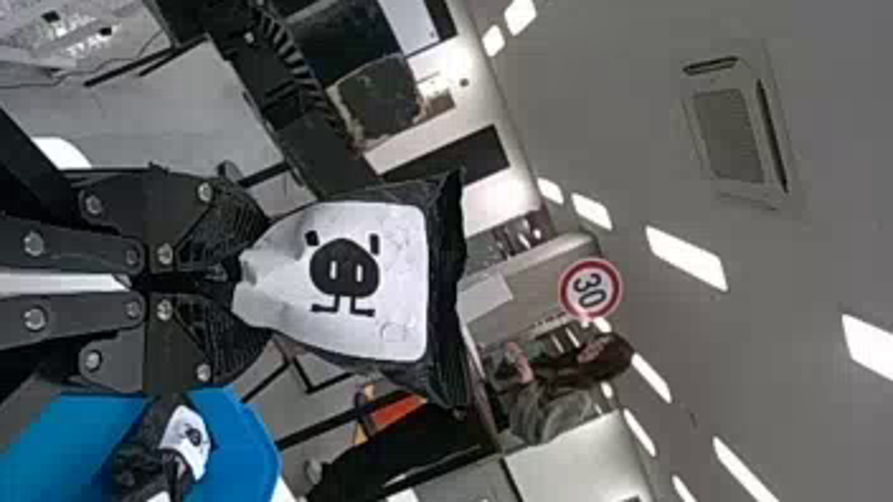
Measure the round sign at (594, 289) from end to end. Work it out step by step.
Actual span ≈ 43.7 cm
Edges: (559, 289), (622, 289)
Apparent span = 622 - 559 = 63 px
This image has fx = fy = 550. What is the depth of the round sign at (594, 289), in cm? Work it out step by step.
Depth = focal length × actual span / apparent span = 550 × 43.7 / 63 = 381.5 cm
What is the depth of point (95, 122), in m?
2.124
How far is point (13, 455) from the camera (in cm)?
38.6
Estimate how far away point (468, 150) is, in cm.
687.3
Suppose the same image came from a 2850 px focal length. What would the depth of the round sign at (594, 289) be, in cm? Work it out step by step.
Depth = focal length × actual span / apparent span = 2850 × 43.7 / 63 = 1976.9 cm
